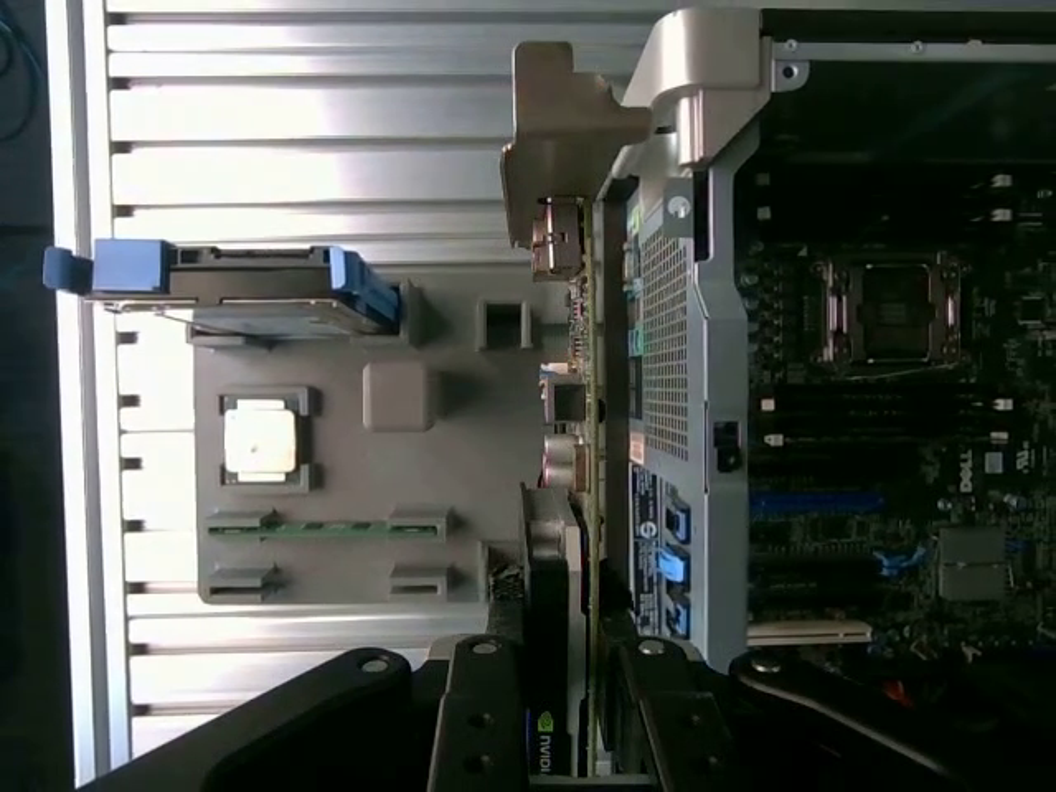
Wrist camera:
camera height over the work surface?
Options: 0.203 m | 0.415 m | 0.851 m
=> 0.415 m
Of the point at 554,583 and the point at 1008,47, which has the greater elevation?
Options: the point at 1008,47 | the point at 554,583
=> the point at 554,583
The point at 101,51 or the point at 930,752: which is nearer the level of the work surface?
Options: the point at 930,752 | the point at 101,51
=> the point at 101,51
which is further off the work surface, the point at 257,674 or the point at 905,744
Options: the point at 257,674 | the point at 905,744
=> the point at 905,744
